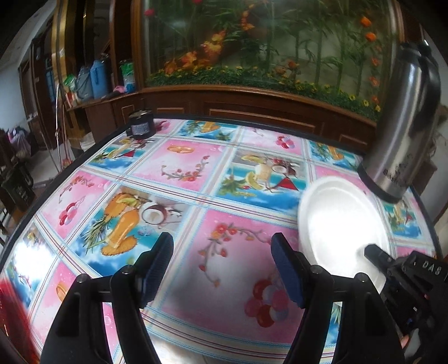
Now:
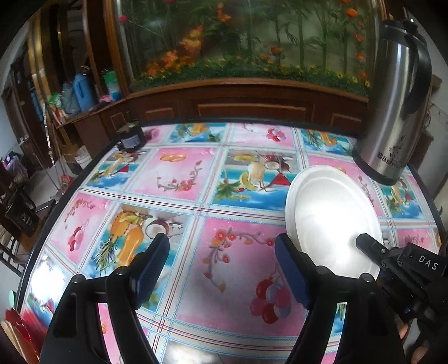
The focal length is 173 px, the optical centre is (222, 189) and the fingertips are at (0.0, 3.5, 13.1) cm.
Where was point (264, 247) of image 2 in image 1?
[265, 246]
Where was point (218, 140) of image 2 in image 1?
[228, 139]
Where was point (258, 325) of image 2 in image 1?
[251, 328]
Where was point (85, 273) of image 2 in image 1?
[71, 249]
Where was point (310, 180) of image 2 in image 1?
[323, 188]
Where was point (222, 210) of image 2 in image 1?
[224, 204]
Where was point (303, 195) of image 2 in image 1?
[316, 202]
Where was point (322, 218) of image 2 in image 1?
[332, 226]
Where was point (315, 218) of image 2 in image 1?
[326, 225]
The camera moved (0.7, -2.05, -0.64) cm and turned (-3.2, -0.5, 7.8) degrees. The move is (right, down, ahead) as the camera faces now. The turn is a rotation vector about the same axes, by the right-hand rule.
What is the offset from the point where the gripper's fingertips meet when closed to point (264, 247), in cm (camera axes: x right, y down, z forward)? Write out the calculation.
In image 1: (265, 246)
Lens distortion: small
Corrected for the turn = (265, 246) rotated by (3.2, 0.5, -7.8) degrees = (273, 229)
Parallax in y = 229 - 247 = -18 px
Pixels from centre = 229 - 189 = 40 px
Depth = (focal length * move down - pixels from centre * move ahead) / parallax = (173 * (-2.05) - 40 * (-0.64)) / (-18) = (-354.65 - (-25.6)) / (-18) = -329.05 / (-18) = 18.3 cm
Right of the camera ~ 4.7 cm
Down from the camera ~ 6.5 cm
From the fingertips = (right, down, depth) - fingertips = (4.7, 6.5, 18.3) - (0.0, 3.5, 13.1) = (4.7, 3.0, 5.2) cm
If I closed now, would that point be between the fingertips? no
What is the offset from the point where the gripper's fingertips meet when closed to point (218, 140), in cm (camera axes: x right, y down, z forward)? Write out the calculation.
In image 1: (228, 139)
Lens distortion: small
Corrected for the turn = (228, 139) rotated by (3.2, 0.5, -7.8) degrees = (222, 128)
Parallax in y = 128 - 140 = -12 px
Pixels from centre = 128 - 189 = -61 px
Depth = (focal length * move down - pixels from centre * move ahead) / parallax = (173 * (-2.05) - (-61) * (-0.64)) / (-12) = (-354.65 - 39.04) / (-12) = -393.69 / (-12) = 32.8 cm
Right of the camera ~ -0.7 cm
Down from the camera ~ -9.7 cm
From the fingertips = (right, down, depth) - fingertips = (-0.7, -9.7, 32.8) - (0.0, 3.5, 13.1) = (-0.7, -13.2, 19.7) cm
If I closed now, would that point be between the fingertips? no
